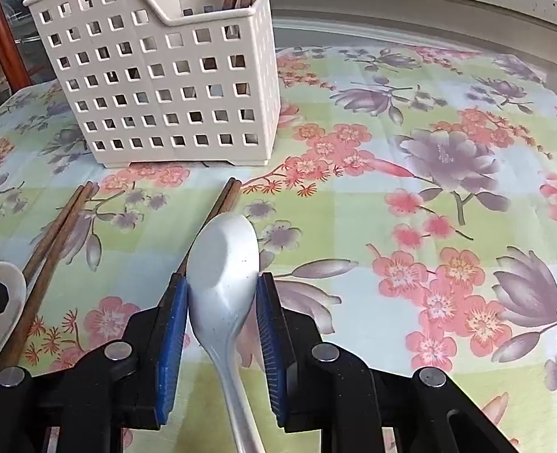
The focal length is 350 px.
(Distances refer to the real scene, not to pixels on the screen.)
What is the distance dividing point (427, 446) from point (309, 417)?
27mm

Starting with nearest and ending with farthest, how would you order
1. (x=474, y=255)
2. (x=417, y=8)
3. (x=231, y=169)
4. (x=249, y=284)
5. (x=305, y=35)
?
(x=249, y=284) → (x=474, y=255) → (x=231, y=169) → (x=417, y=8) → (x=305, y=35)

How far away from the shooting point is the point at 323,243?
0.19m

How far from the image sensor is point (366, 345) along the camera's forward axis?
150 millimetres

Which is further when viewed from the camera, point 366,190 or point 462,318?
point 366,190

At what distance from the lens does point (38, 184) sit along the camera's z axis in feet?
0.83

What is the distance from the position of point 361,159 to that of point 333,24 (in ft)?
1.59

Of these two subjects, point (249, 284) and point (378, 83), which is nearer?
point (249, 284)

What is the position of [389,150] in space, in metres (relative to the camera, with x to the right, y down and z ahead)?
(0.082, -0.053, 0.245)

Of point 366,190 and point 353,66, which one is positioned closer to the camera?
point 366,190

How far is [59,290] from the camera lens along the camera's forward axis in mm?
178

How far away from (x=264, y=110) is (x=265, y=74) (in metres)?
0.02

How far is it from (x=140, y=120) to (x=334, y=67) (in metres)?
0.23

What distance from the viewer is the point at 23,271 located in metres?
0.19

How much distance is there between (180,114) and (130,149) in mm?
56

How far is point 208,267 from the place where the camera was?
0.410ft

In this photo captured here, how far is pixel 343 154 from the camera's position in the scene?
0.805ft

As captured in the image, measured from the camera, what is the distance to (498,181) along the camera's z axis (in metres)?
0.21

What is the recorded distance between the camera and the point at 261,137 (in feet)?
0.73

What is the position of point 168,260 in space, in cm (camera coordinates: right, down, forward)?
(-6.1, 2.0, 19.0)

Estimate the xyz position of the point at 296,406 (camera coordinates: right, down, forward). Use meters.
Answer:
(0.005, 0.039, 0.069)

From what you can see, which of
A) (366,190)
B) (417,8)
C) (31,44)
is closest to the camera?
(366,190)

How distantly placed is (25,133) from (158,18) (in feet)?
0.95
